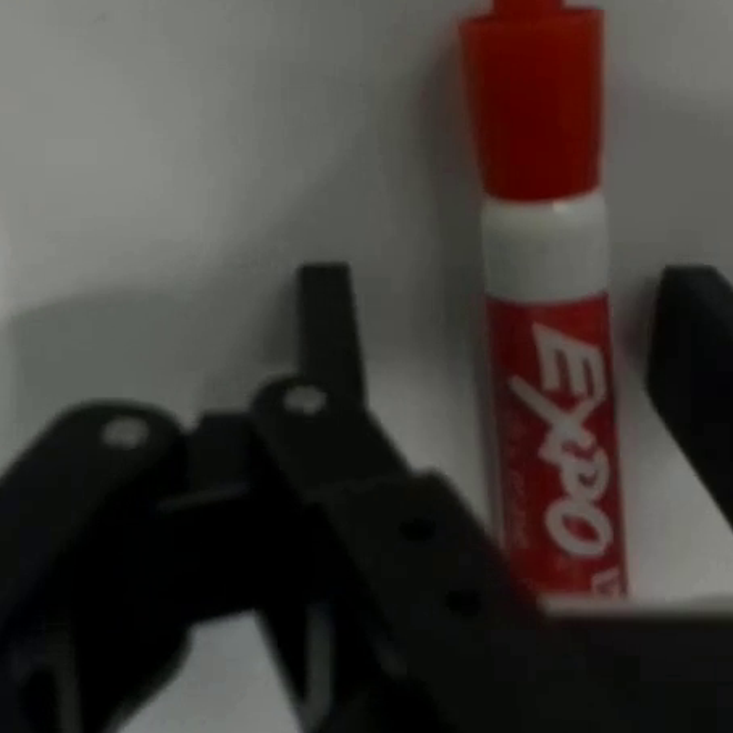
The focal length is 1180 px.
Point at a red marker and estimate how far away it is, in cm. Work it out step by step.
Pixel: (531, 39)
Endpoints: (485, 289), (606, 283)
Size in the image = √((606 − 485)² + (289 − 283)²) = 121 px
Real size ≈ 1.5 cm
Distance = focal length × real size ÷ size in the image = 1180 × 1.5 ÷ 121 = 14.6 cm
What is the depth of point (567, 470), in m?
0.15
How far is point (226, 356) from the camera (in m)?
0.17
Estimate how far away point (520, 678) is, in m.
0.08
